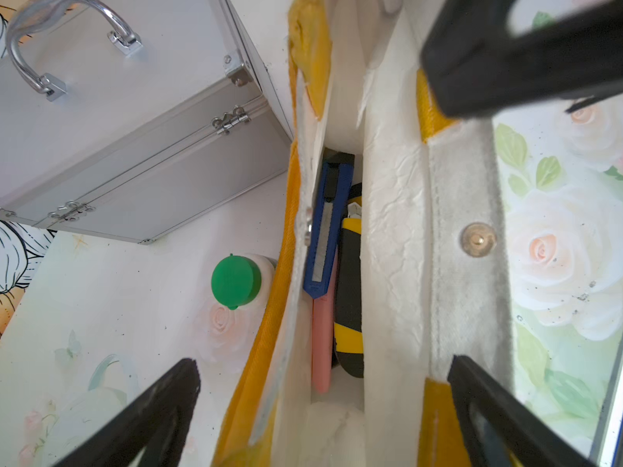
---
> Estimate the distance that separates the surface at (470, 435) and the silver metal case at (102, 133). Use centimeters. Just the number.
29.6
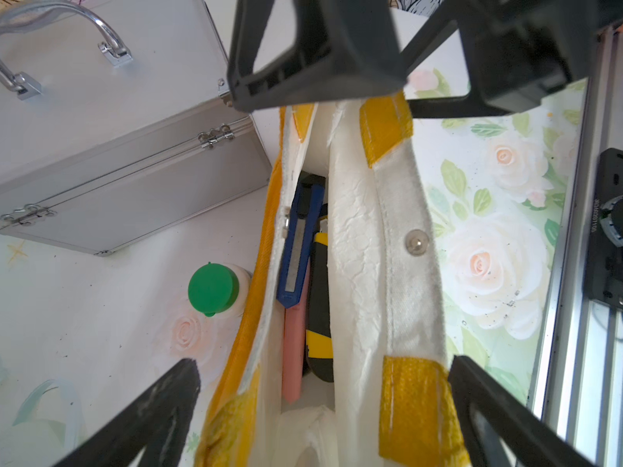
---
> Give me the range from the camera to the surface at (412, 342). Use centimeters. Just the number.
11.8
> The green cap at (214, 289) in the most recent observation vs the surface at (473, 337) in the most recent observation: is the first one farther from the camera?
no
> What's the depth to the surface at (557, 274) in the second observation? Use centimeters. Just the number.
30.2
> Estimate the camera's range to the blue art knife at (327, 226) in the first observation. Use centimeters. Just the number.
23.8
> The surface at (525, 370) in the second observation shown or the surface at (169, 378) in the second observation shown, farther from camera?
surface at (525, 370) in the second observation shown
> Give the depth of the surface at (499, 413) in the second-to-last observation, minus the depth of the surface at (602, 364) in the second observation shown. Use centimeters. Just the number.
-20.6
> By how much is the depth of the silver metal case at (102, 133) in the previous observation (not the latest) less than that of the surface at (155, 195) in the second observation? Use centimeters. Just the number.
7.5
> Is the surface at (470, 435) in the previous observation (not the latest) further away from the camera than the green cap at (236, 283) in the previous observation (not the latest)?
no
